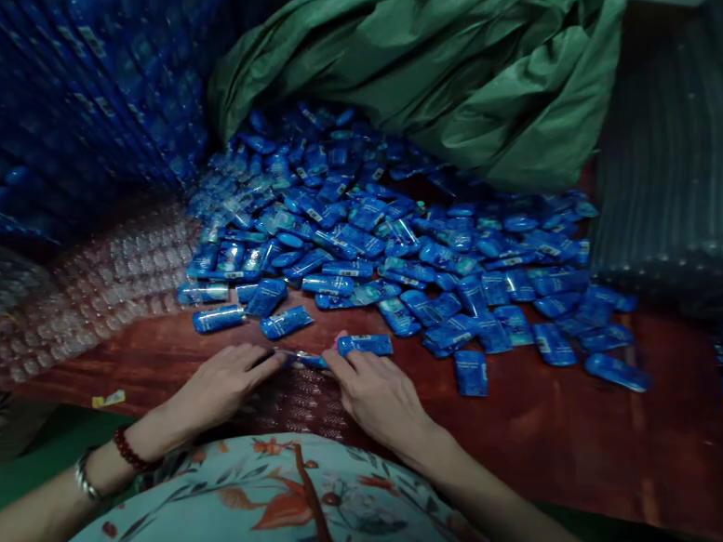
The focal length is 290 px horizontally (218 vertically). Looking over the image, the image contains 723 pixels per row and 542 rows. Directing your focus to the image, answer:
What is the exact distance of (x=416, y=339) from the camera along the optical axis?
0.422m

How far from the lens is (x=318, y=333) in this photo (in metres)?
0.398

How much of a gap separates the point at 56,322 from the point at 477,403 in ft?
1.842

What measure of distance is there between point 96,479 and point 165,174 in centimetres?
47.1

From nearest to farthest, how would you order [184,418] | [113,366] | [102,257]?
[184,418], [113,366], [102,257]

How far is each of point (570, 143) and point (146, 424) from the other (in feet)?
1.878

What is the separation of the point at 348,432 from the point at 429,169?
1.734 feet

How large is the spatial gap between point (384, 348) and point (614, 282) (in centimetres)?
37.8

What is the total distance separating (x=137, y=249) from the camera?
0.350 meters

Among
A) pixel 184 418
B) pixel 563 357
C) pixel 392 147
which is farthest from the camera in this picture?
pixel 392 147

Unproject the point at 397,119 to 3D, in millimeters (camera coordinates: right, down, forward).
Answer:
(43, -268, 424)

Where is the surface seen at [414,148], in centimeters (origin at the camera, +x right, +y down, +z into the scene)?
(8.2, -27.0, 53.3)

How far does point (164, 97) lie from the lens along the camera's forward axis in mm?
303

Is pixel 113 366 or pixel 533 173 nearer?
pixel 113 366

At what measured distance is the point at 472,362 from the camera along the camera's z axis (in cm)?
40.8

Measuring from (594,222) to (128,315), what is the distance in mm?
727

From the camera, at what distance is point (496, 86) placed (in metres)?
0.339

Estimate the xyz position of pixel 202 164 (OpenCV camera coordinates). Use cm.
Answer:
(-24.4, -22.0, 41.8)

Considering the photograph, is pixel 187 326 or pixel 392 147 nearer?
pixel 187 326

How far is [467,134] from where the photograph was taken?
1.303 feet

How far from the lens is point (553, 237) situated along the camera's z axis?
514mm

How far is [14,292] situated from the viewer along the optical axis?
28.6 cm

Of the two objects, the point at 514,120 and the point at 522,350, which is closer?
the point at 514,120
